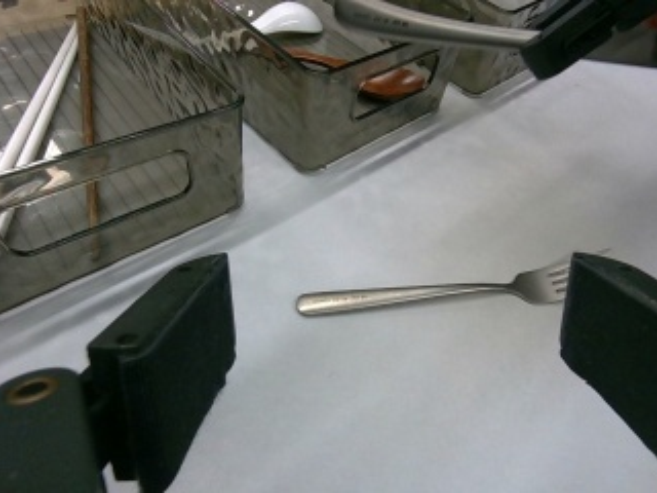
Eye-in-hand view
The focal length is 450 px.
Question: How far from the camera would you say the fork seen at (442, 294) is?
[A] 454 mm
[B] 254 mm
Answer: B

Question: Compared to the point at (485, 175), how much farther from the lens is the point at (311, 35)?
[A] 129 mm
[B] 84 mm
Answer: B

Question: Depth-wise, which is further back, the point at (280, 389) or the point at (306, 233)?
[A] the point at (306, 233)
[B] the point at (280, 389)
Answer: A

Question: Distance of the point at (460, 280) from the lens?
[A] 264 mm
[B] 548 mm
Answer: A

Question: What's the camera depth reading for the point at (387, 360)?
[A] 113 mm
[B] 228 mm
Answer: B

